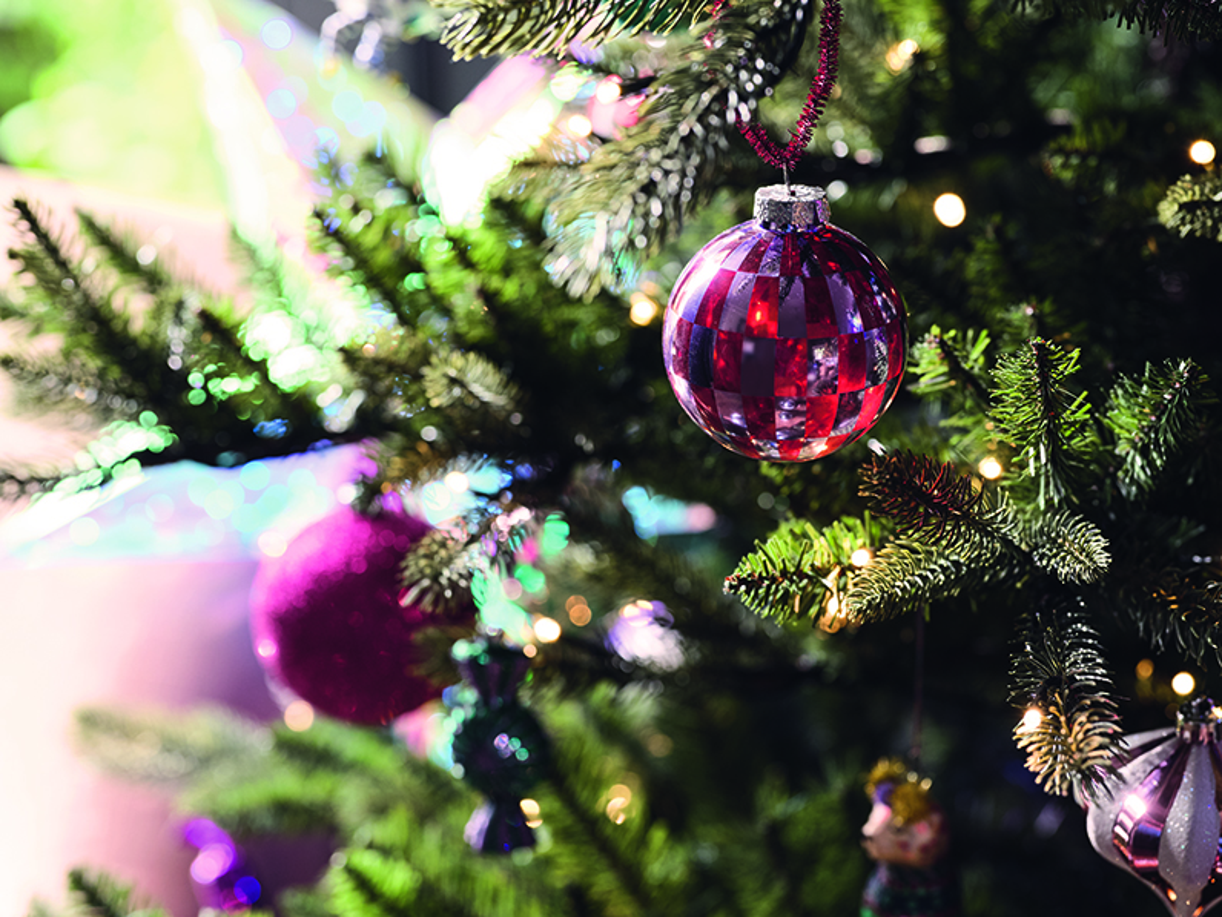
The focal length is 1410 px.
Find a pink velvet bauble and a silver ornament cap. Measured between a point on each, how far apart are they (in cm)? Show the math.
Pink velvet bauble: at (344, 618), depth ≈ 58.6 cm
Silver ornament cap: at (791, 206), depth ≈ 42.6 cm
Offset in the image plane ≈ 21.9 cm
Depth offset = 58.6 − 42.6 = 16.0 cm
Straight-line distance = √(offset in the image plane² + depth offset²) = √(21.9² + 16.0²) = 27.1 cm
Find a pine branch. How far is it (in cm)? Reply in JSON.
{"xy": [1064, 699], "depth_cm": 40.2}
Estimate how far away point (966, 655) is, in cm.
61.3
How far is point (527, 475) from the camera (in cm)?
58.0
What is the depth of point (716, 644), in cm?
63.2
